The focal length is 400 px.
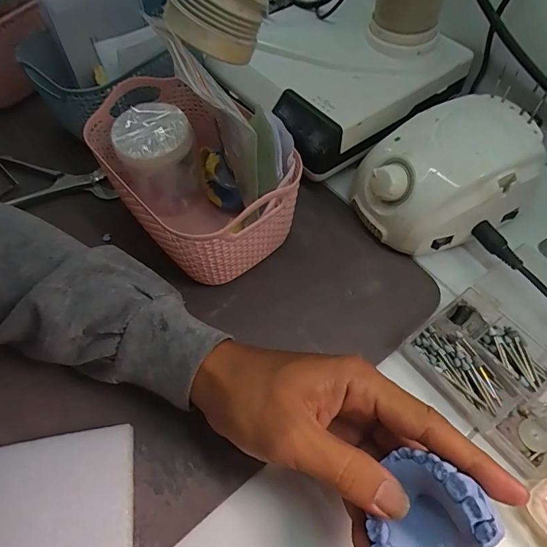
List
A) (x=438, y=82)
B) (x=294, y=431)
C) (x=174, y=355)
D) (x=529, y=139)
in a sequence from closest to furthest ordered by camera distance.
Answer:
(x=294, y=431) < (x=174, y=355) < (x=529, y=139) < (x=438, y=82)

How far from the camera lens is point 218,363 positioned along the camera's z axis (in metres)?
0.238

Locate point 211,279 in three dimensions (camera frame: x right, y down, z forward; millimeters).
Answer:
(-49, 5, 320)

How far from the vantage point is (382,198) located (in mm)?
331

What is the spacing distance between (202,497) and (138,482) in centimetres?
4.4

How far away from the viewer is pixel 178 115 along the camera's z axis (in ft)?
1.072

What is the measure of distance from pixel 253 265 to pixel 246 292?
0.077 ft

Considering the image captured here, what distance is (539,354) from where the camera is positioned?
31.2 centimetres

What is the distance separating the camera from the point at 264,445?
0.688 feet

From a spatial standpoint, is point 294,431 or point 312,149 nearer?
point 294,431

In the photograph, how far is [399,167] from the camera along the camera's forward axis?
0.327 meters

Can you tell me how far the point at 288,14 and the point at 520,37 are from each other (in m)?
0.234

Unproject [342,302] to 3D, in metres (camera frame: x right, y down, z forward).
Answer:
(0.057, 0.024, 0.334)

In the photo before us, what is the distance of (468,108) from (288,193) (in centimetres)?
18.0

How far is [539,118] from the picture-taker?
38.3 cm

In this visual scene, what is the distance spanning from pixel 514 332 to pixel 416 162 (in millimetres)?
150

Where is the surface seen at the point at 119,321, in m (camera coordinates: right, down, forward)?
(-0.096, 0.030, 0.252)

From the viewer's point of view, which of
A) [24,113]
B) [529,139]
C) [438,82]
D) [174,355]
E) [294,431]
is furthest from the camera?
[24,113]

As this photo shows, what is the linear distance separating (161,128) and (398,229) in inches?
8.23

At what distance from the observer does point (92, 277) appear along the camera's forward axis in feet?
0.888

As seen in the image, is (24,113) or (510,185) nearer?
(510,185)

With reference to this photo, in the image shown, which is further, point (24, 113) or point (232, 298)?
point (24, 113)

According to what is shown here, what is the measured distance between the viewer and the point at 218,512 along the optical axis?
25.5 cm
